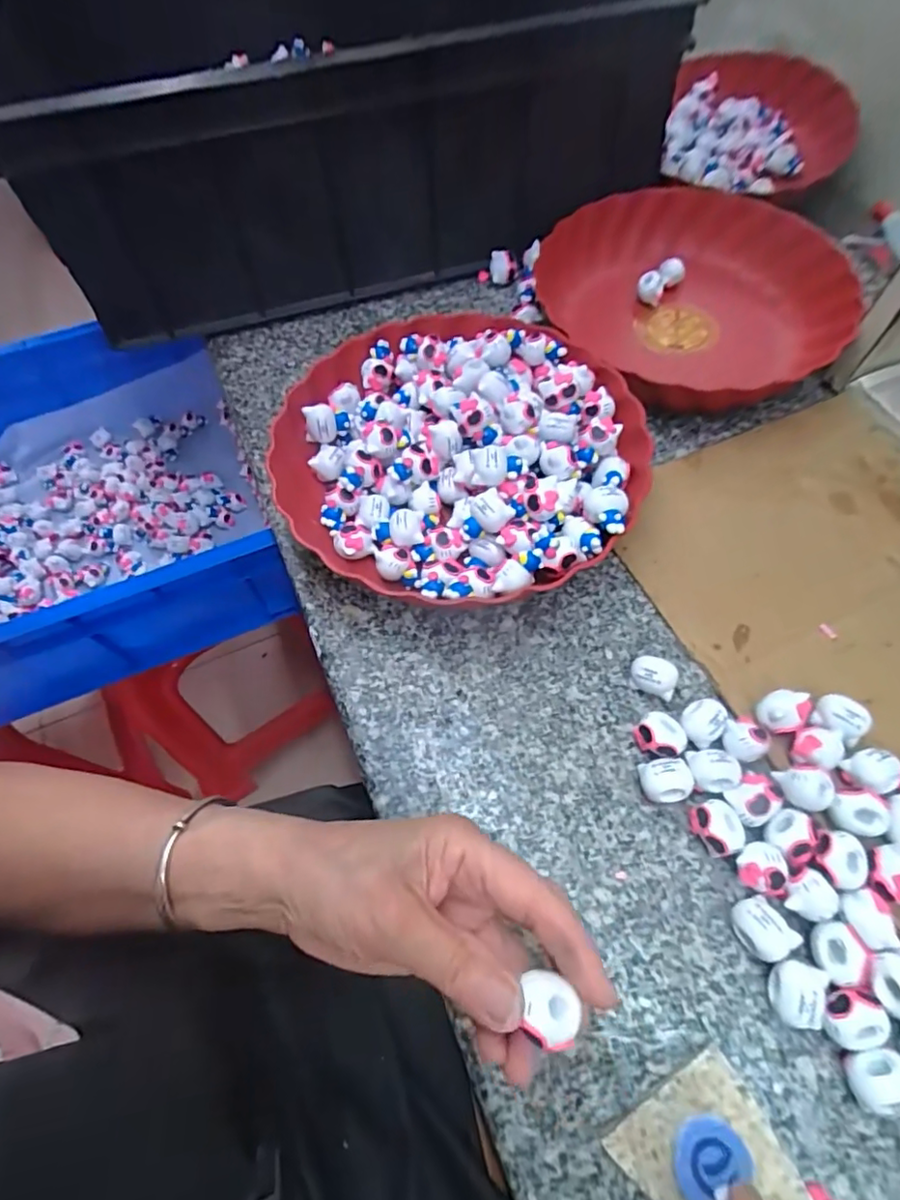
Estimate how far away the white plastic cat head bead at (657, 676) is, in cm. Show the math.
Edge pixels: (630, 665), (677, 686)
Real span ≈ 2.9 cm
Apparent span = √((677 - 630)² + (686 - 665)²) = 51 px
Focal length ≈ 570 px
Distance from the camera = focal length × real span / apparent span = 570 × 2.9 / 51 = 32.4 cm
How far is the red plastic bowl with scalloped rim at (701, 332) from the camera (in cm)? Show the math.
Edge pixels: (538, 297), (863, 297)
Real span ≈ 26.8 cm
Apparent span = 863 - 538 = 325 px
Distance from the camera = focal length × real span / apparent span = 570 × 26.8 / 325 = 47.0 cm
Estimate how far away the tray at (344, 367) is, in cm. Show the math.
Edge pixels: (267, 460), (652, 460)
Real span ≈ 26.3 cm
Apparent span = 652 - 267 = 385 px
Distance from the camera = focal length × real span / apparent span = 570 × 26.3 / 385 = 38.9 cm
